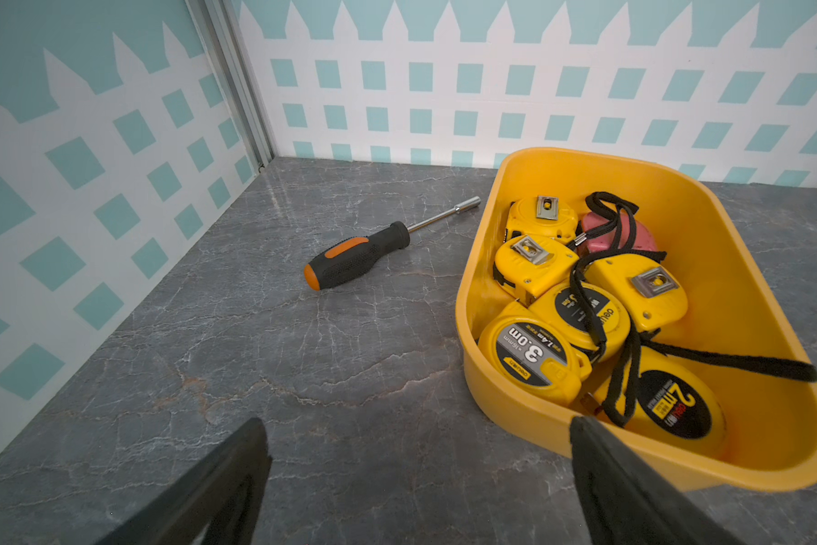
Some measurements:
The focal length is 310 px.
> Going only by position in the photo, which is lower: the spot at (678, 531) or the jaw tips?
The spot at (678, 531).
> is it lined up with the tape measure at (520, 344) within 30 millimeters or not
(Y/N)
N.
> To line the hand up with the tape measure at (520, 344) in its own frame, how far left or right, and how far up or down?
Right by 64 millimeters; down by 32 millimeters.
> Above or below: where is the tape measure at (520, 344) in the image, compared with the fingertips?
Above.
